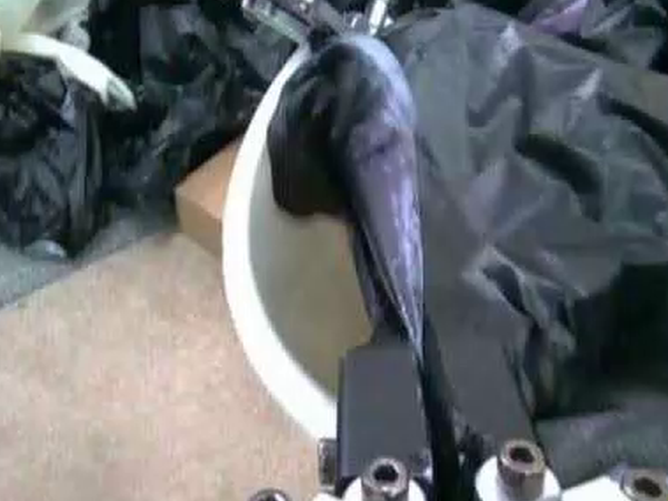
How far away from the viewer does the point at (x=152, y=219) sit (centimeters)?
Around 86.6 centimeters.
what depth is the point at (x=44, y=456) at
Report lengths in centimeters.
The point at (x=44, y=456) sits about 61.4 centimeters away.
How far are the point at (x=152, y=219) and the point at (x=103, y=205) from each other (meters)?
About 0.071 meters.
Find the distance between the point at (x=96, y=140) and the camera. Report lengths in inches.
Looks like 32.6 inches.
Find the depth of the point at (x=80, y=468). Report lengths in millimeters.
The camera is 606 millimeters from the point at (x=80, y=468).
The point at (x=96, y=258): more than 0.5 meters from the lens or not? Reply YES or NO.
YES
